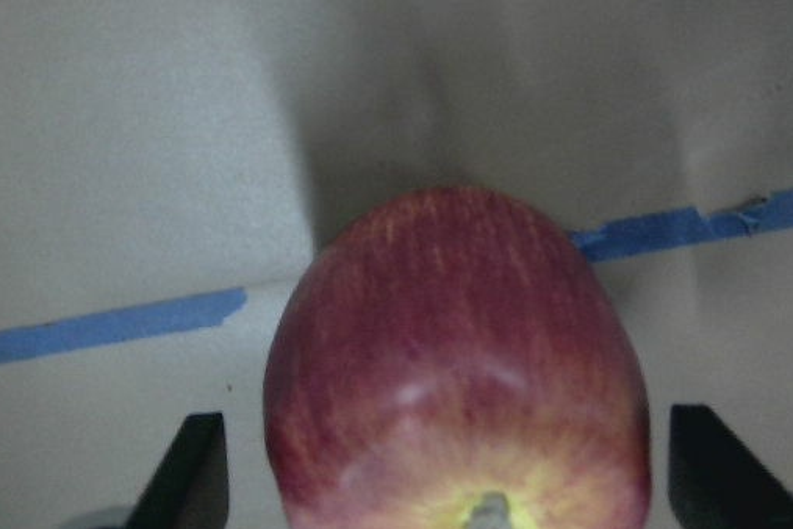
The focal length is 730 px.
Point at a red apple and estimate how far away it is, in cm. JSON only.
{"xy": [454, 382], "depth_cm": 11.5}
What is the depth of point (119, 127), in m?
0.169
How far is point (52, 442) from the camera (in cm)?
20.9
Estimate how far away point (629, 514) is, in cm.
12.2
